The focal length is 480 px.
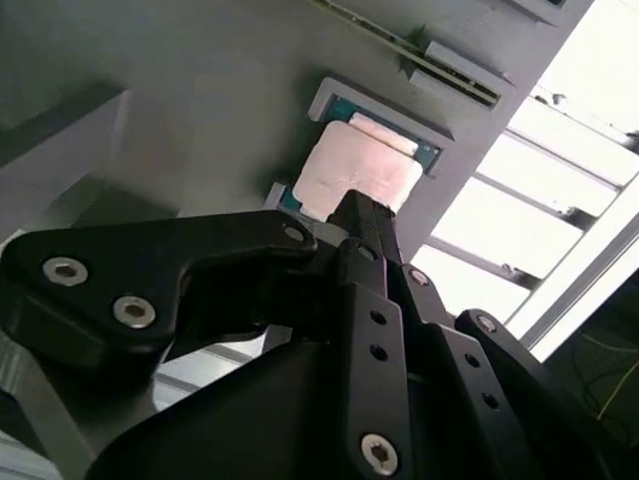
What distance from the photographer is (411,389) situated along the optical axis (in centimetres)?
8.8

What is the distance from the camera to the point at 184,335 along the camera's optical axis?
9.8 centimetres

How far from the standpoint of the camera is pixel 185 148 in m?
0.206

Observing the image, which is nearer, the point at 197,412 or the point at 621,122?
the point at 197,412

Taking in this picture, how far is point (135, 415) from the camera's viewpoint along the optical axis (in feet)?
0.224

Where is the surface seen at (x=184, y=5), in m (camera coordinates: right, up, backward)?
(-0.050, 0.087, -0.177)

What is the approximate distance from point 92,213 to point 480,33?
7.32 inches

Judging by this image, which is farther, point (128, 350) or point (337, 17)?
point (337, 17)

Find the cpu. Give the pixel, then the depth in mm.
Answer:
(360, 166), 190 mm

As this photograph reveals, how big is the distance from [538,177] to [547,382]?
131mm

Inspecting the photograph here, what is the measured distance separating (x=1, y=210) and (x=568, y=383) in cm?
157.7

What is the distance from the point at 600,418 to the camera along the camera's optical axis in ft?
4.844

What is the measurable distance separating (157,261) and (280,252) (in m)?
0.029

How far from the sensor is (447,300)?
247 mm

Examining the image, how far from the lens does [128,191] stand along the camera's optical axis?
0.219 m

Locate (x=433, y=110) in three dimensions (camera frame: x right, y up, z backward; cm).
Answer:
(4.5, 5.1, -19.0)

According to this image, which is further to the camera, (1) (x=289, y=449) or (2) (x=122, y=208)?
(2) (x=122, y=208)

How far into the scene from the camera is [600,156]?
0.204 metres
